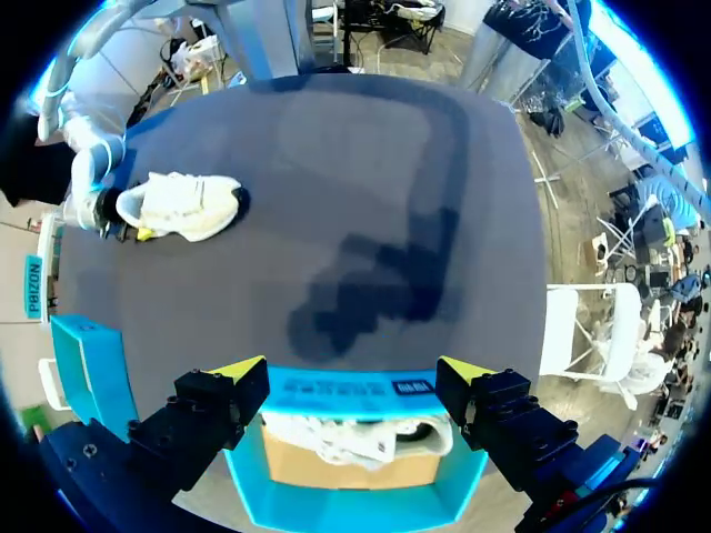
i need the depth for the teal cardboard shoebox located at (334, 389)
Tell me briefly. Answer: Its depth is about 29.2 cm.
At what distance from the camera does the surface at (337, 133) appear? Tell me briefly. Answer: 40.0 cm or so.
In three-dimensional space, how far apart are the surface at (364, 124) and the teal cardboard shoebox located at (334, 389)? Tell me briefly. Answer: Estimated: 46.9 cm.
